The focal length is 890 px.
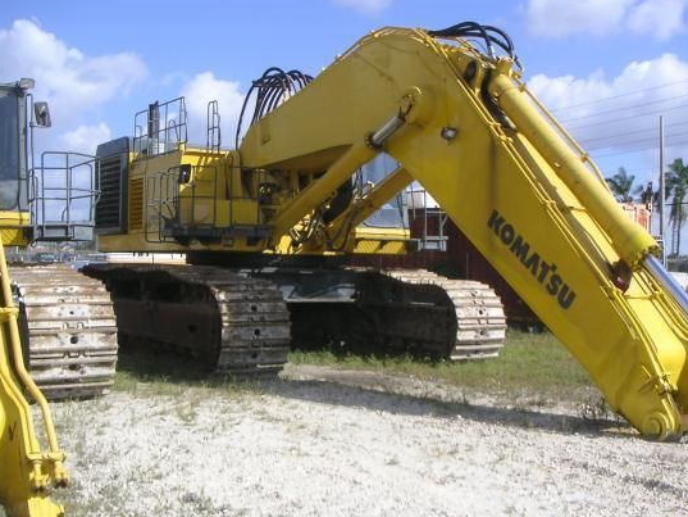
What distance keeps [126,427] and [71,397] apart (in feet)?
3.77

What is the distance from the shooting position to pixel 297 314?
1197 centimetres

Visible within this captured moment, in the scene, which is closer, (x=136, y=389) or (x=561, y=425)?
(x=561, y=425)

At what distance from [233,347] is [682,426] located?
4.21m

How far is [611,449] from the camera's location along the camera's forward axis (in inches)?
236

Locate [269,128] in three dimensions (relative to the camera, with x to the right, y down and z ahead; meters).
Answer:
(-0.84, -1.47, 10.08)

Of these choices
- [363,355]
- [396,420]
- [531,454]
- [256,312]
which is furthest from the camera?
[363,355]

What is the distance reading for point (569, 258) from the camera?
6.67m

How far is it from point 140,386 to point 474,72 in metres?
4.20

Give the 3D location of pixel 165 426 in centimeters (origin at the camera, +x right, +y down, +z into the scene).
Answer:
(-132, 125, 669)

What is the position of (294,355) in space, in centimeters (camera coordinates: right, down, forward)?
(-61, 119, 1089)

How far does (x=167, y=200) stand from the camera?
10506 millimetres

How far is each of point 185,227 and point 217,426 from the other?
3.79m

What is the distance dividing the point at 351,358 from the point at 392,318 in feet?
2.49

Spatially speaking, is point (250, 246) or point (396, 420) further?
point (250, 246)

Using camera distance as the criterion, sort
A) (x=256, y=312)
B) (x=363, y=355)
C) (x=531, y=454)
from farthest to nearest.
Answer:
(x=363, y=355) → (x=256, y=312) → (x=531, y=454)

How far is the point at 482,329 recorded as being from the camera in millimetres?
10088

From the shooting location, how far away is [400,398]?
26.5ft

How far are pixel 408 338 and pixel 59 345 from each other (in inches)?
184

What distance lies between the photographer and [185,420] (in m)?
6.89

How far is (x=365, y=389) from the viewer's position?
8.63 metres

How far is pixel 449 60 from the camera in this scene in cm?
769

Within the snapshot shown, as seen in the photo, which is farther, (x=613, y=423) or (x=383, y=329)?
(x=383, y=329)
